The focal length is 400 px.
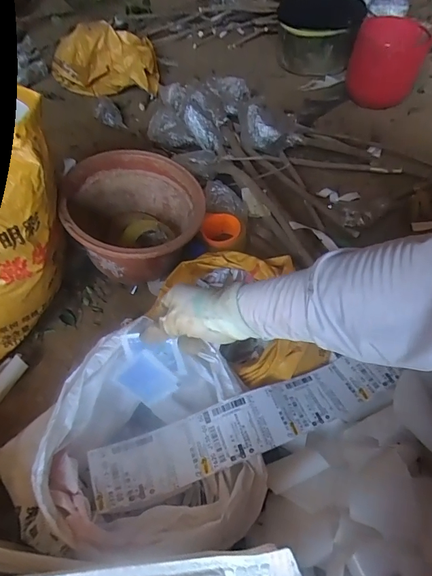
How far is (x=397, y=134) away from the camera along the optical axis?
1.07 m

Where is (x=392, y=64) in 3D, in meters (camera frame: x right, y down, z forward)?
(0.462, -0.587, 1.042)

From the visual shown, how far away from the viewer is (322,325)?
342 millimetres

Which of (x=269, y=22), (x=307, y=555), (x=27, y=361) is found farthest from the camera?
(x=269, y=22)

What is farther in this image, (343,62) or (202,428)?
(343,62)

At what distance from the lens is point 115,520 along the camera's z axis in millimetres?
444

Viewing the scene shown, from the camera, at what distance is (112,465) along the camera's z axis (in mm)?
496

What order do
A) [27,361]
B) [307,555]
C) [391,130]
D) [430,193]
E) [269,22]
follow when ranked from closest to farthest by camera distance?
[307,555]
[27,361]
[430,193]
[391,130]
[269,22]

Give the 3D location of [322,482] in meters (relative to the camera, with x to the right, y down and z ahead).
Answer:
(0.135, 0.246, 0.502)

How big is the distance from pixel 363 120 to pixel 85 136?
0.83 meters

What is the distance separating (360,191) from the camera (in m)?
0.93

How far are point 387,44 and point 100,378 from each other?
1065 mm

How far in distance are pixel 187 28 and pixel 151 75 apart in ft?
1.50

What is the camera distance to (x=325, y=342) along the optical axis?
0.35 meters

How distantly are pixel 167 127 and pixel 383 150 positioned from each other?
1.831 ft

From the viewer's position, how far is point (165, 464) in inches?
19.69

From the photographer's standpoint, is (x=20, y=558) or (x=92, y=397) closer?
(x=20, y=558)

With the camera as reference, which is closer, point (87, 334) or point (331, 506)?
point (331, 506)

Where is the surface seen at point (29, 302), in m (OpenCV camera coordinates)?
(-0.312, 0.024, 0.666)

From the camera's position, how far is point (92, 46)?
4.189ft

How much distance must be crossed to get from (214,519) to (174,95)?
1131mm

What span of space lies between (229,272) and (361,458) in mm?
379

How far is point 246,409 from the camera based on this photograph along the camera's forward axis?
20.45 inches
